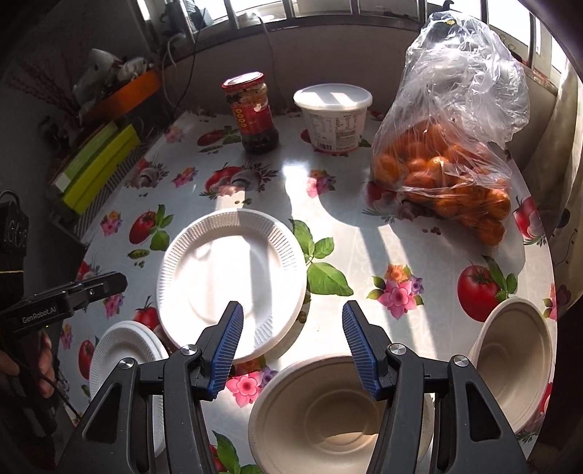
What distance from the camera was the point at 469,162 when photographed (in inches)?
7.52

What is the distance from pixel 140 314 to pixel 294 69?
556 millimetres

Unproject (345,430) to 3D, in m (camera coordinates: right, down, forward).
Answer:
(0.047, 0.158, 0.142)

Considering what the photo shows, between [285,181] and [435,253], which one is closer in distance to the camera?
[435,253]

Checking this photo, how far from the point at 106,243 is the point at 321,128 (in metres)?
0.435

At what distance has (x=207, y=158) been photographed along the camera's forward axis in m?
0.391

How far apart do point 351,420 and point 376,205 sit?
0.239 m

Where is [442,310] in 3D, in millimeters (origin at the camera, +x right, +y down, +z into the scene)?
(152, 63, 182)

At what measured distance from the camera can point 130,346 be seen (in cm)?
20.6

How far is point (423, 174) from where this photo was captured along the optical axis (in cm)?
22.2

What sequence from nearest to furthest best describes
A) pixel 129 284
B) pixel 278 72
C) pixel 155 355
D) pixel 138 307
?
1. pixel 155 355
2. pixel 138 307
3. pixel 129 284
4. pixel 278 72

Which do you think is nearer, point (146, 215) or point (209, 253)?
point (209, 253)

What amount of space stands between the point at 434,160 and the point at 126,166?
68.0cm

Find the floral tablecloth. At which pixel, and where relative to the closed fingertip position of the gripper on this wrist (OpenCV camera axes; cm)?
(364, 262), offset (7.6, -2.1, 9.6)

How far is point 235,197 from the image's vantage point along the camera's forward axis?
1.015 feet

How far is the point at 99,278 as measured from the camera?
142mm

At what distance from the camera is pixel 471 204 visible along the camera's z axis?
0.630ft

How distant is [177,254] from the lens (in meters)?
0.250
